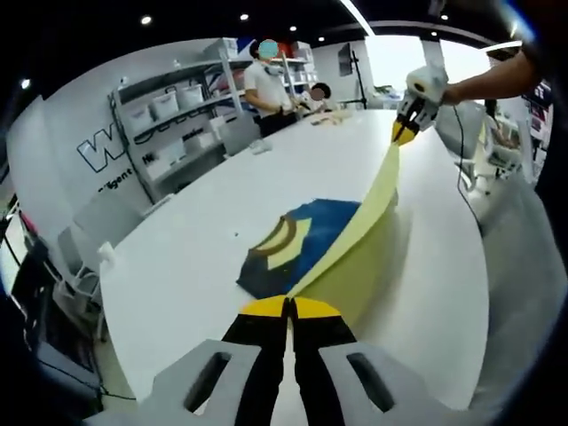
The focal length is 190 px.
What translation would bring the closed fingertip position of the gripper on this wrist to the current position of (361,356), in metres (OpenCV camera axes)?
(0.030, 0.003, -0.074)

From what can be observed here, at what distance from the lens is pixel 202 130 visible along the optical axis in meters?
2.483

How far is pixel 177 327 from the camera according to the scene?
0.892 feet

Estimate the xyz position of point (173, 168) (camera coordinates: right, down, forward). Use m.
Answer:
(-1.213, -0.470, 1.708)

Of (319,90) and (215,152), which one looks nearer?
(319,90)

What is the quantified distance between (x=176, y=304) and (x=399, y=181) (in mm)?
672

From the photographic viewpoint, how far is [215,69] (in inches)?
82.82

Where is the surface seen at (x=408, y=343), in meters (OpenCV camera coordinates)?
(0.172, 0.185, 0.176)

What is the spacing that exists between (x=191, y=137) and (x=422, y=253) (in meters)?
2.909

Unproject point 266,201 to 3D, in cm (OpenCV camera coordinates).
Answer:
(-6.2, -3.1, 56.5)

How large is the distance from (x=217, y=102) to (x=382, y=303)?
10.517ft

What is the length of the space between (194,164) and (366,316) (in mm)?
2685

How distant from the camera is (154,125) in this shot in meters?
1.391

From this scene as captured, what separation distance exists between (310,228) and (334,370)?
37.9cm

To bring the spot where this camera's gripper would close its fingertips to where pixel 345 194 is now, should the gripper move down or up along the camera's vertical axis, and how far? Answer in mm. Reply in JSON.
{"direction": "up", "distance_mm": 99}

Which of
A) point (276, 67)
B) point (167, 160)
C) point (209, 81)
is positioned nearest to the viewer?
point (276, 67)

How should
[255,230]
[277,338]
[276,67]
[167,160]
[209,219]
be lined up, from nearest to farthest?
1. [277,338]
2. [255,230]
3. [209,219]
4. [276,67]
5. [167,160]

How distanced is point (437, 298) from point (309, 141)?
95.8cm

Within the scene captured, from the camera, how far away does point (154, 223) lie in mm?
662

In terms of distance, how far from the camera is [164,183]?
6.602 feet

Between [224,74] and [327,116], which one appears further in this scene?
[224,74]

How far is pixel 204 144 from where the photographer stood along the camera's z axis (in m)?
2.093

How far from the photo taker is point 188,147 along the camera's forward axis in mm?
2127

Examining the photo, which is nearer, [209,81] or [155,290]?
[155,290]

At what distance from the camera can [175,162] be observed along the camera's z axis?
1.865 meters

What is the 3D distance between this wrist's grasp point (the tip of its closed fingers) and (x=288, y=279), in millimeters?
209

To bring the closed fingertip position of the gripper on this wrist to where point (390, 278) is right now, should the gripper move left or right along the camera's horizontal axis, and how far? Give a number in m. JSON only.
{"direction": "right", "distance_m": 0.178}
